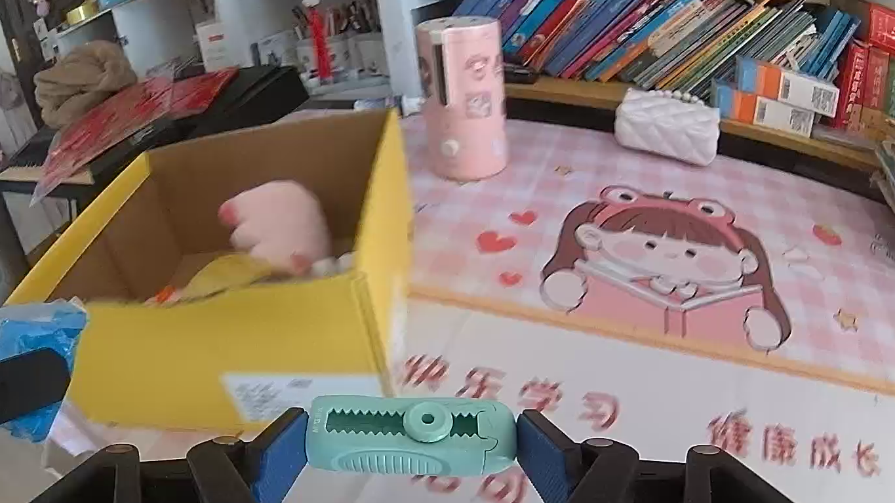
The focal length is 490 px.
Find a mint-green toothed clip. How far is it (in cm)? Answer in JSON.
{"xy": [353, 433], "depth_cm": 12.5}
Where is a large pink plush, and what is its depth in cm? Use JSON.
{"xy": [277, 220], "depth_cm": 34.9}
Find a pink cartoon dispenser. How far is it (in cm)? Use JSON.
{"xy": [459, 52], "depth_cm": 40.4}
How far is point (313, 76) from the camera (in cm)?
84.0
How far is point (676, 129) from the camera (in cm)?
45.4
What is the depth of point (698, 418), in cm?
24.9
